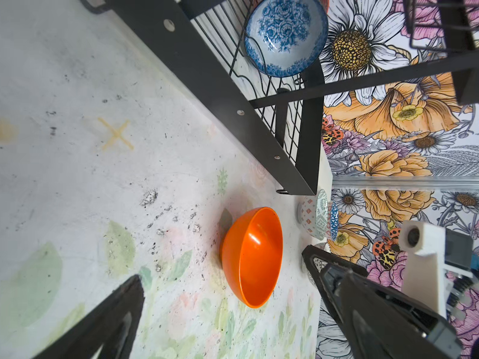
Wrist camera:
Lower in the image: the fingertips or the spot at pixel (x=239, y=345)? the spot at pixel (x=239, y=345)
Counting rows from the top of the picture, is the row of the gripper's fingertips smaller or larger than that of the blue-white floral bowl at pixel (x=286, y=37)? larger
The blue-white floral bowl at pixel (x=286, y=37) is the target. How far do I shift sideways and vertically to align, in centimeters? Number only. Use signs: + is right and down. (+7.0, -12.6)
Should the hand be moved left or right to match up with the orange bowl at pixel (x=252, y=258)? right
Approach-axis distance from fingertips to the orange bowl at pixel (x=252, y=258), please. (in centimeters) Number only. 14.3
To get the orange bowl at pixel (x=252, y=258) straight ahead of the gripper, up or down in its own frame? down
